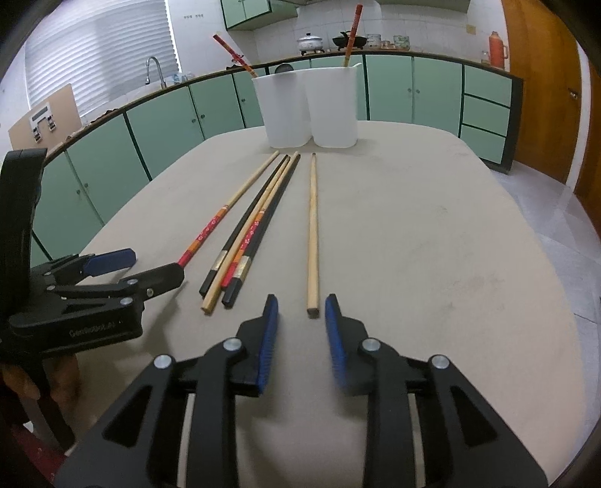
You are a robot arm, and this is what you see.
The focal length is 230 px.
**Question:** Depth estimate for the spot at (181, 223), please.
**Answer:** About 22.4cm

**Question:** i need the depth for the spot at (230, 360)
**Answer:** About 6.5cm

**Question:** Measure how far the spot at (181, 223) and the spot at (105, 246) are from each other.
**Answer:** About 13.8cm

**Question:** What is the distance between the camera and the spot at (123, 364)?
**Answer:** About 10.9cm

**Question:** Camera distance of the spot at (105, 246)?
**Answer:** About 22.6cm

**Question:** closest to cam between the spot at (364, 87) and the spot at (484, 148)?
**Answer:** The spot at (484, 148)

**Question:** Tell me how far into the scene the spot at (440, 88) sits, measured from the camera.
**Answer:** About 108.3cm

